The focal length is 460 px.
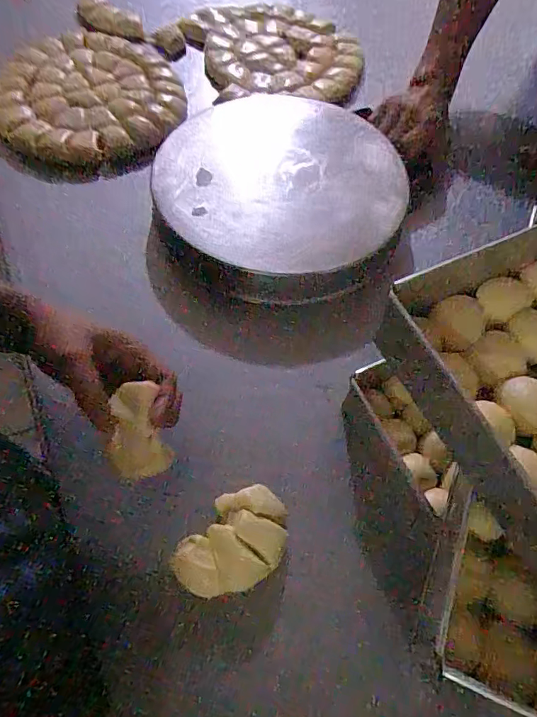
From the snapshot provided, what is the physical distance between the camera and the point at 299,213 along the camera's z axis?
1.750 feet

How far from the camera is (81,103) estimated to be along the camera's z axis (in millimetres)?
669

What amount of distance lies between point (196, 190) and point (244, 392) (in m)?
0.252

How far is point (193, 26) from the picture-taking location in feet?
2.631

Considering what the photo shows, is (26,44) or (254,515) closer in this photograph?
(254,515)

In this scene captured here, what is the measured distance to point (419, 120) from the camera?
599 mm

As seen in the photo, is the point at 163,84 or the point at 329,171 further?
the point at 163,84

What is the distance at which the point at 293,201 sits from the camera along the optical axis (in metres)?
0.544

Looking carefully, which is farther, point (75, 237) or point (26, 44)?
point (26, 44)

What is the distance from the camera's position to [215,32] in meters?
0.785

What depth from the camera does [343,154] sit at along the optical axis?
1.911 ft

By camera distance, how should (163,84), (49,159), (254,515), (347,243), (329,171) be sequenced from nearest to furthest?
(254,515)
(347,243)
(329,171)
(49,159)
(163,84)

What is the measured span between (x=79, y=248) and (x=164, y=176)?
0.143m

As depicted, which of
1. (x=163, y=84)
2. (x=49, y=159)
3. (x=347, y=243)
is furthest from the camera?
(x=163, y=84)

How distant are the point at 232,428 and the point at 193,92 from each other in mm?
543

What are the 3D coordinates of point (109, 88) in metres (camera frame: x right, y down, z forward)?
(-0.231, -0.391, 0.688)

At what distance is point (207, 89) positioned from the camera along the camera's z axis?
2.405ft

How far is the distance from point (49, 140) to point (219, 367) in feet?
1.344

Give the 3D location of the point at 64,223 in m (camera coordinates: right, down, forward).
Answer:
(-0.266, -0.176, 0.614)

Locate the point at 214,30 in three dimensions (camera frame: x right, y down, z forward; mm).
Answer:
(-91, -548, 797)

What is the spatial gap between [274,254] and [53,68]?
1.660 ft

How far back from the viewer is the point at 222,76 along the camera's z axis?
744 mm

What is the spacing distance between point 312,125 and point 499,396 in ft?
1.520
